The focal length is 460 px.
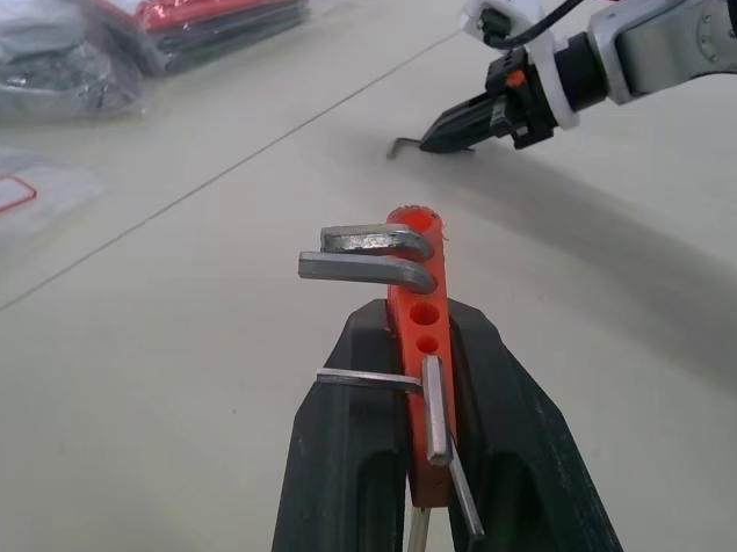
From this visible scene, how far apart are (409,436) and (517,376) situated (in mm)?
19

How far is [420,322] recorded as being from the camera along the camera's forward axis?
0.256 ft

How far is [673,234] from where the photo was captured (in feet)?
1.045

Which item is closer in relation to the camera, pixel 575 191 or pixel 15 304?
pixel 15 304

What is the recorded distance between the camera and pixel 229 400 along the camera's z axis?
0.229 m

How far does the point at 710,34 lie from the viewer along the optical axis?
249 mm

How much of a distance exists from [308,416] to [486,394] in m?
0.025

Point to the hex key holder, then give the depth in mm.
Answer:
(417, 298), 76 mm

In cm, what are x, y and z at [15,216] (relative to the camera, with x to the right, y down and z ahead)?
(-24.8, -4.2, 31.7)

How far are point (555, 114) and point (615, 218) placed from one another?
89mm

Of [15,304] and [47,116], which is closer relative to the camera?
[15,304]

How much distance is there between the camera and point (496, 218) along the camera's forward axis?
325mm

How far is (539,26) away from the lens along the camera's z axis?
0.287 meters

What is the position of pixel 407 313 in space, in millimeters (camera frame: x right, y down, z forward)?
(6, 6, 75)

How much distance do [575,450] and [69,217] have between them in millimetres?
357

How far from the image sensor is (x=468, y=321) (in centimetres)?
8.1

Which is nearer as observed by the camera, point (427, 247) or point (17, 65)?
point (427, 247)

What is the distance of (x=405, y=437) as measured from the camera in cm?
6.2
